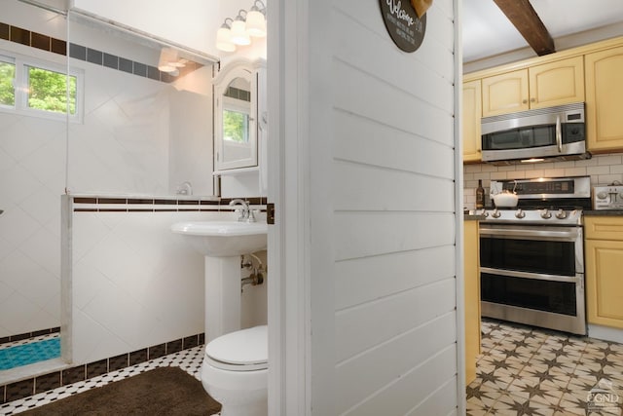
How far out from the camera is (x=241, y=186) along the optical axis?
8.51 ft

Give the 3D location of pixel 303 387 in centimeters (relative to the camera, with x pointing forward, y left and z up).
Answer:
(88, 2, -43)

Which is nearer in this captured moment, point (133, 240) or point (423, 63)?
point (423, 63)

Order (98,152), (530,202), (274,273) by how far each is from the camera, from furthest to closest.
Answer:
(530,202)
(98,152)
(274,273)

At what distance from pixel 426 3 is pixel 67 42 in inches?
82.9

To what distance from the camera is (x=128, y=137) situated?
255cm

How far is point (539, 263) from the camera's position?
295 centimetres

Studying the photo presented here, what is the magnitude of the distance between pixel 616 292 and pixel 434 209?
2.21m

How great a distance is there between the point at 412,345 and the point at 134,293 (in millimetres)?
1827

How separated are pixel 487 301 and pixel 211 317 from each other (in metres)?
2.35

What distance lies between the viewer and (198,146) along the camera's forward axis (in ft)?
9.06

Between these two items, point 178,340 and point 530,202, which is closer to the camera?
point 178,340

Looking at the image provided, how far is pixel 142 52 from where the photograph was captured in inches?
101

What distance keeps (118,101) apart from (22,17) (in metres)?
0.97

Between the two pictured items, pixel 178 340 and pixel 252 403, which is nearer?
pixel 252 403

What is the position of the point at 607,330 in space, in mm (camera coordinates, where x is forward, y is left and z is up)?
(2721, -2184, -904)

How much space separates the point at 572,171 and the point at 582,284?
42.1 inches

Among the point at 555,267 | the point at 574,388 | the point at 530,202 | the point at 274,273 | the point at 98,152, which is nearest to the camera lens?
the point at 274,273

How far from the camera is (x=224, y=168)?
2576 millimetres

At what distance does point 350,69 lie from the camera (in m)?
1.02

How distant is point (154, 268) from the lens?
8.02ft

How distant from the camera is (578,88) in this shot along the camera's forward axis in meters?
3.00

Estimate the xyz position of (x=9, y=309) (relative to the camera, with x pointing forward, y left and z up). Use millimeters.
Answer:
(2627, 2150, -720)
